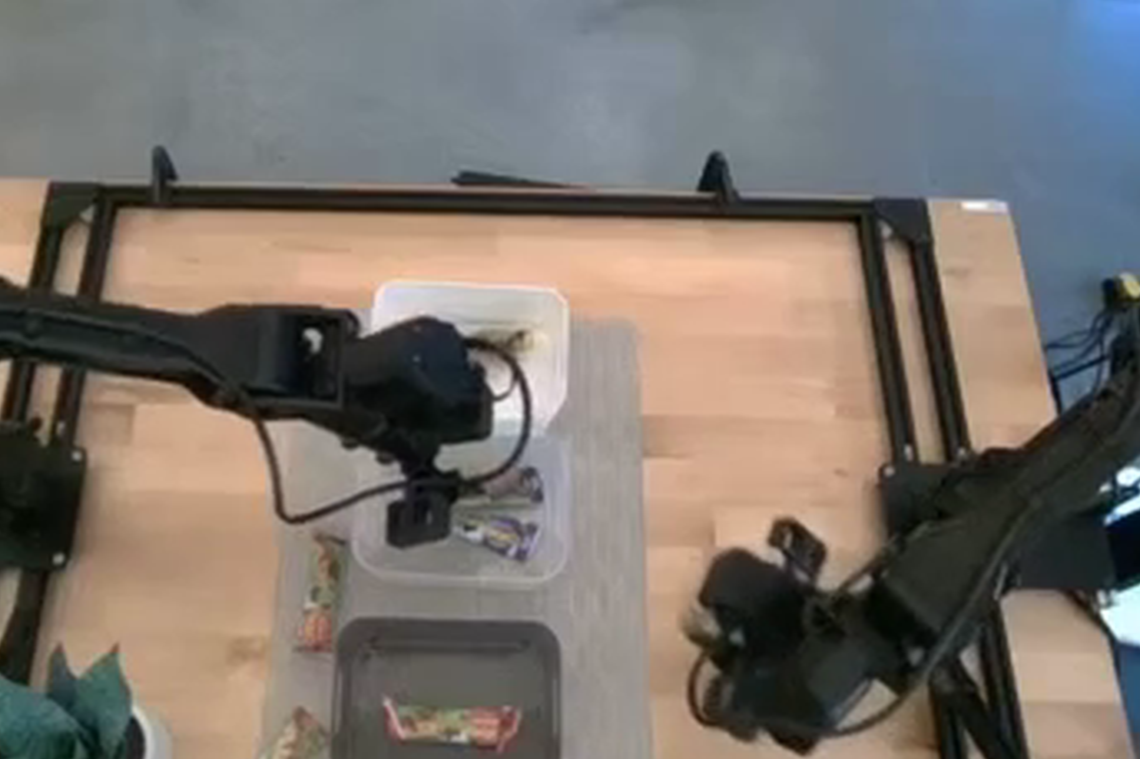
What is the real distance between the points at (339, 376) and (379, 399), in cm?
3.3
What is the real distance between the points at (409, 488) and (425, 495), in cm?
2.0
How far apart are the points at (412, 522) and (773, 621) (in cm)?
28.6
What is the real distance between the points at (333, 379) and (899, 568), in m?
0.403
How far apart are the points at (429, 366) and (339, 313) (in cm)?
8.1
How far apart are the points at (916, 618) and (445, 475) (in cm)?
35.4
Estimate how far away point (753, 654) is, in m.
0.845
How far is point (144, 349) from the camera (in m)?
0.697
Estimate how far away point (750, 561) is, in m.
0.820
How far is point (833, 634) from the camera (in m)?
0.738
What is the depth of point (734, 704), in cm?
81.0
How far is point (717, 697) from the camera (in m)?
0.811
